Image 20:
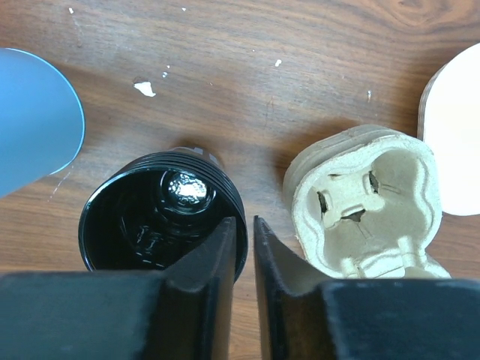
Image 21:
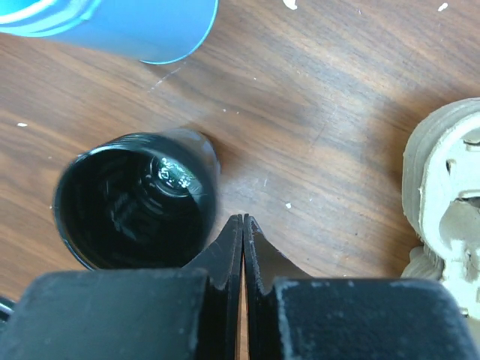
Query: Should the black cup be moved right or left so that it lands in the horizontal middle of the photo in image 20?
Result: right
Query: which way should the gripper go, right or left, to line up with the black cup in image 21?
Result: left
